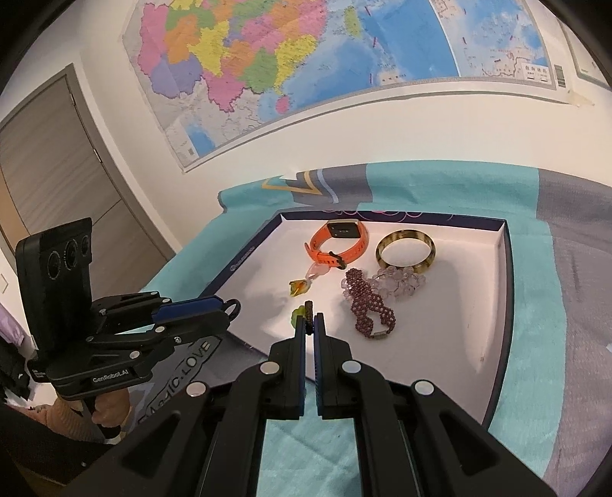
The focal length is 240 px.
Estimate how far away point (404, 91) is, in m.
0.22
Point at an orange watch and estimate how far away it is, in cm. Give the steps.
Position in the image: (339, 228)
Endpoints: (317, 263), (361, 222)
Size in the image = sqrt((361 - 317)^2 + (263 - 222)^2) = 60 px
Real size: about 6.7 cm
Distance = focal length * real size / size in the image = 240 * 6.7 / 60 = 26.8 cm
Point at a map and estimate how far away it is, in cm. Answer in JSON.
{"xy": [230, 92], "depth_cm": 35.1}
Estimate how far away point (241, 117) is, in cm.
38.8
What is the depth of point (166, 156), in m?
0.67
